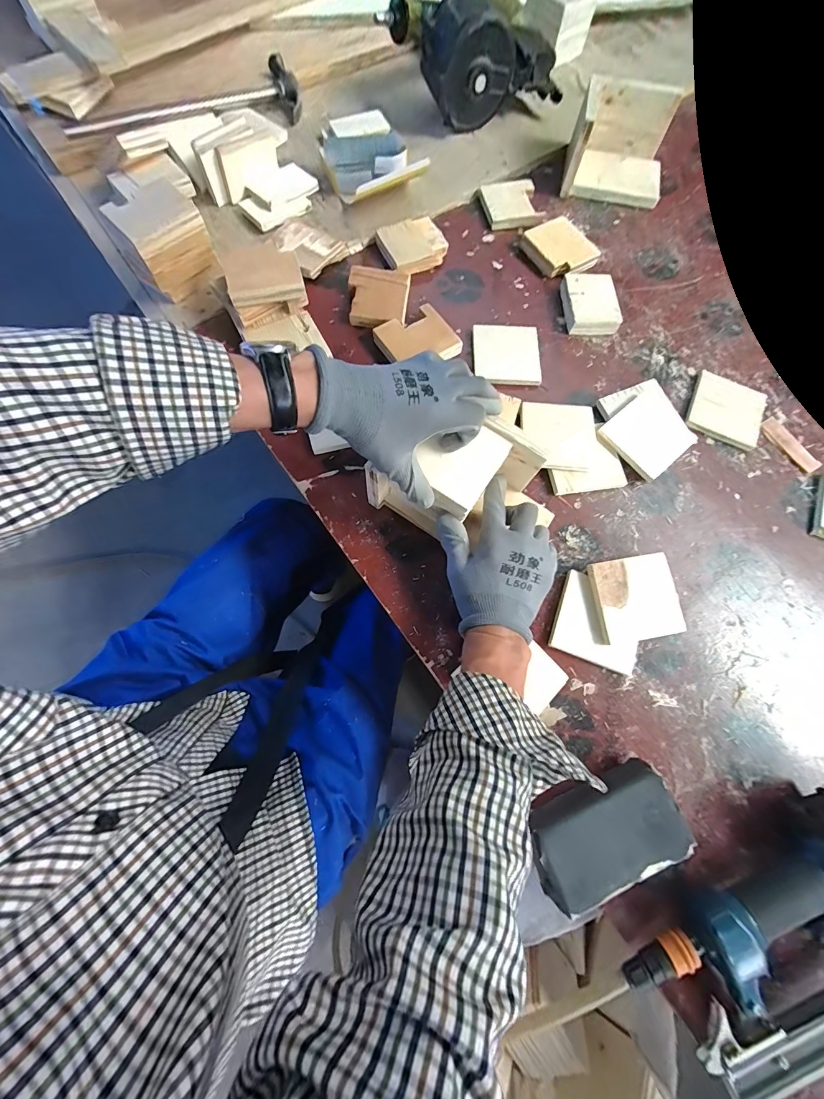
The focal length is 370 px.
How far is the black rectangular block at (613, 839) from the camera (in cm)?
34.5
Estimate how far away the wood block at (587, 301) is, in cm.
53.0
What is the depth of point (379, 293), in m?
0.51
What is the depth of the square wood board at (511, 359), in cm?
51.2
